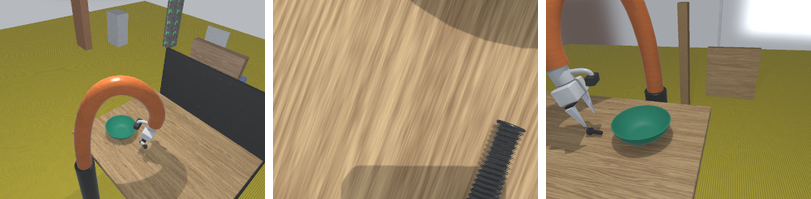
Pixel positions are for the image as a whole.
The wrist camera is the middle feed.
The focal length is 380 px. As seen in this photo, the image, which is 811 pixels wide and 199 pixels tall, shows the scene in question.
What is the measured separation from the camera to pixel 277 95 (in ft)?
0.51

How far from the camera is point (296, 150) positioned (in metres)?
0.15

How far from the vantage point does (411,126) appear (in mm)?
152

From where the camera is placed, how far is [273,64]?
15.6cm

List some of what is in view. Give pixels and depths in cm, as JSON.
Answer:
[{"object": "bolt", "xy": [485, 195], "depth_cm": 13.3}]

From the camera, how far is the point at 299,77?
155mm

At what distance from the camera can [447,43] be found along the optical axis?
0.15 metres
